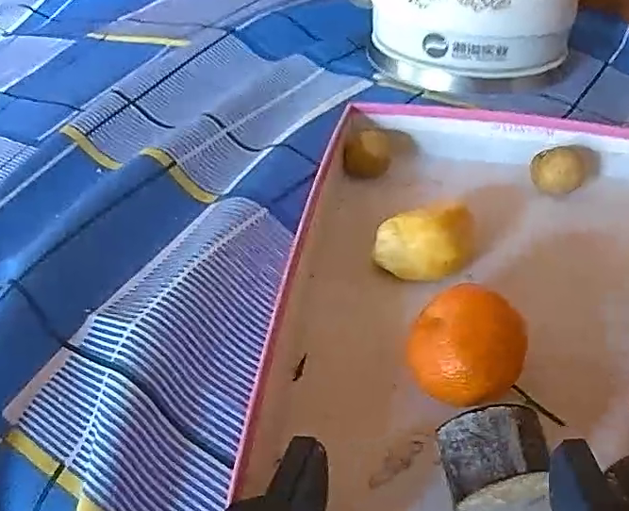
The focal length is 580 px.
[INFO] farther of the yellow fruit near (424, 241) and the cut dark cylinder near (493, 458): the yellow fruit
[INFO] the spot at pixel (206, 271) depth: 24.4 centimeters
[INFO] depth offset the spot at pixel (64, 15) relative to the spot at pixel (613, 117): 26.2 centimeters
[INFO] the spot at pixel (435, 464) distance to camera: 18.4 centimeters
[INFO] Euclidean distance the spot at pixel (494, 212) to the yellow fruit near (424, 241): 6.5 centimeters
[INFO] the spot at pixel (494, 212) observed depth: 27.7 centimeters
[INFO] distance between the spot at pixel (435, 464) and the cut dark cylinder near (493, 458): 3.6 centimeters
